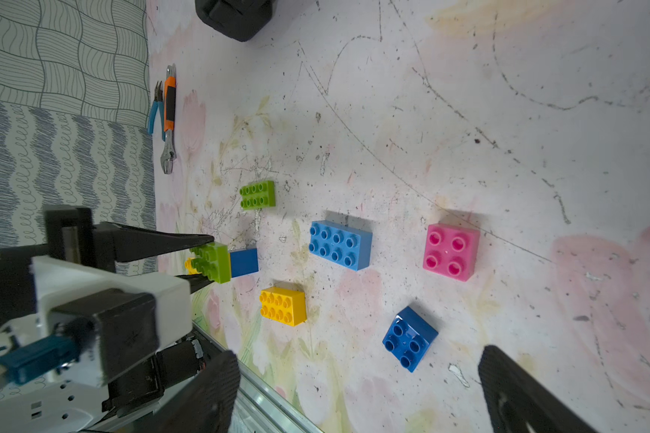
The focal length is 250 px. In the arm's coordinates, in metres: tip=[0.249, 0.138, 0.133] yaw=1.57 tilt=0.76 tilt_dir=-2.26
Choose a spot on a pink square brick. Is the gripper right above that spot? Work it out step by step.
Pink square brick: at (453, 242)
Going straight down, the gripper lands at: (453, 289)
Offset right in the picture ≈ 0.007 m
Offset up in the picture ≈ 0.036 m
Picture right, in the arm's axes = (cos(yaw), sin(yaw)) = (cos(1.57), sin(1.57)) = (0.001, 1.000)
Picture up, in the arm's axes = (-sin(yaw), cos(yaw)) = (-1.000, 0.001)
Move = offset right * picture right + offset up * picture up = 0.007 * (0.001, 1.000) + 0.036 * (-1.000, 0.001) = (-0.036, 0.007) m
Goal = tip + move = (0.249, 0.138) + (-0.036, 0.007) = (0.213, 0.145) m
Length of the move = sqrt((-0.036)^2 + 0.007^2) = 0.037 m
Lined up (within 0.02 m)? 0.037 >= 0.02, so no
